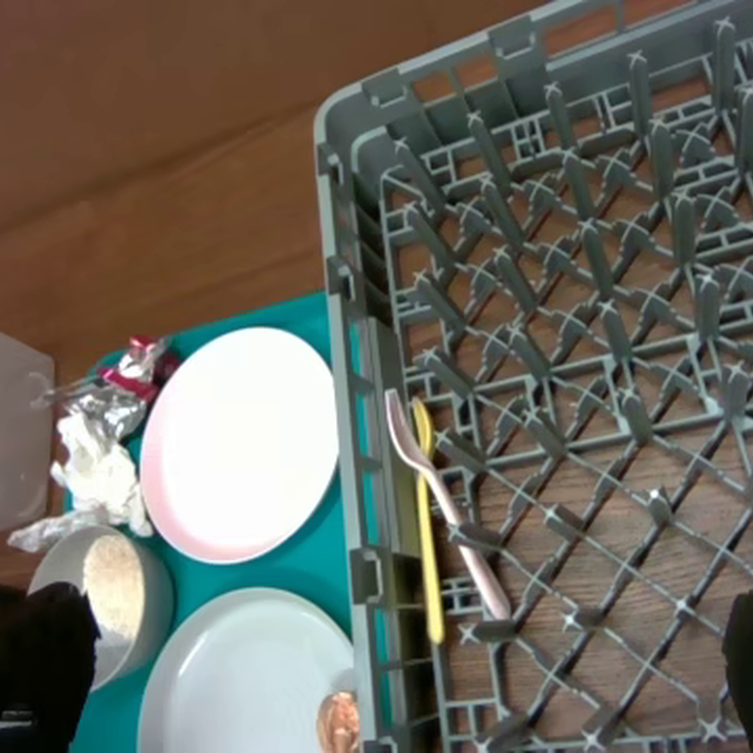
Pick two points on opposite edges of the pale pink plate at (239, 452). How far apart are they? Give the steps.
Physical span ≈ 18.3 cm
Opposite edges: (239, 331), (239, 561)
Span in the image = 561 - 331 = 230 px
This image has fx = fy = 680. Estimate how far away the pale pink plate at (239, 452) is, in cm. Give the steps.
Depth = focal length · physical span / span in the image = 680 · 18.3 / 230 = 54.1 cm
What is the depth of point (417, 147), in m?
0.541
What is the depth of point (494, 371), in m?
0.475
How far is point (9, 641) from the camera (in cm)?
7.6
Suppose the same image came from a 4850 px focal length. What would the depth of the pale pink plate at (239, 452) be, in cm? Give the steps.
Depth = focal length · physical span / span in the image = 4850 · 18.3 / 230 = 385.9 cm
